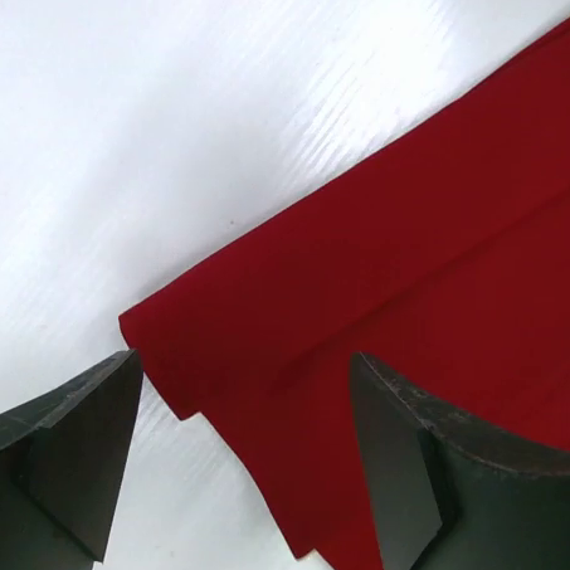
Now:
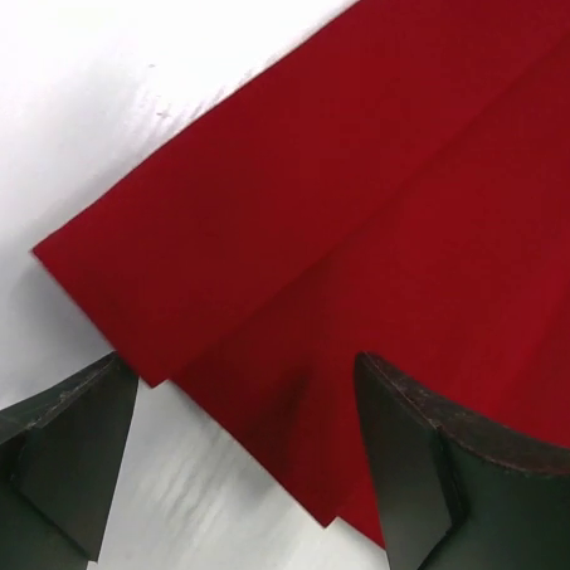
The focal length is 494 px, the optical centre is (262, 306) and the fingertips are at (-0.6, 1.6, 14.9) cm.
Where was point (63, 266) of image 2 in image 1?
[137, 331]
